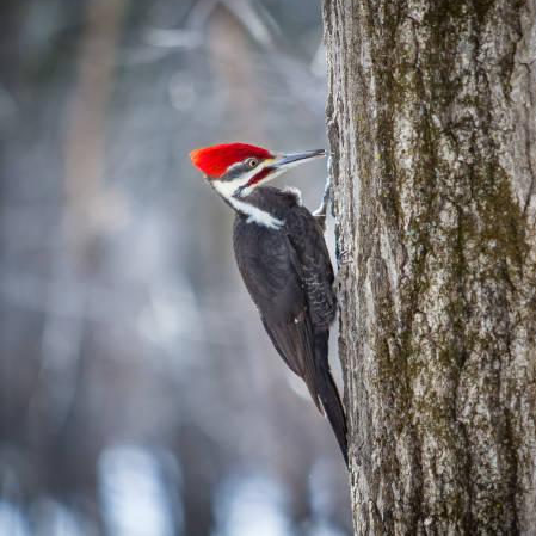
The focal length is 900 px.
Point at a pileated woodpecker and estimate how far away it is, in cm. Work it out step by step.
Pixel: (281, 263)
Edges: (240, 143), (345, 461)
Apparent size = √((345 - 240)² + (461 - 143)²) = 335 px
Physical size ≈ 40.0 cm
Depth = focal length × physical size / apparent size = 900 × 40.0 / 335 = 107.5 cm
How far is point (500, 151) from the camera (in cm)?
70.9
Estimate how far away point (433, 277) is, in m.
0.731
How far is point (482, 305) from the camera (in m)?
0.716
